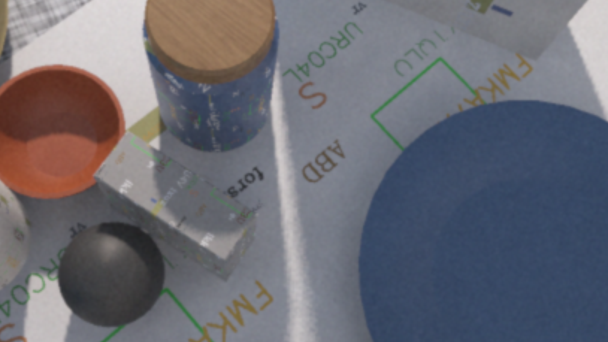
Work out how far point 36,193 is from the plate at 543,283. A rough figure will do. Tell me briefly. roughly 0.30 m
How much distance separates the camera from point 538,103? A rough figure will do. Tell me briefly. 0.51 m from the camera.
Relative to the camera, is the plate at 543,283 nearer than point 126,169? no
Work out how far point 190,112 is from the camera's viewpoint. A rough figure will do. Answer in a sentence. That's 0.44 m.
Estimate how far from the lens point 248,259 is. A rough figure will do. Answer in a sentence. Point 248,259 sits about 0.49 m away.
Give me the depth of point 36,193. A rough figure will do. Tell me briefly. Close to 0.46 m.
How far off is point 538,103 from point 248,259? A rough figure will do. Tell me briefly. Roughly 0.20 m in a straight line.
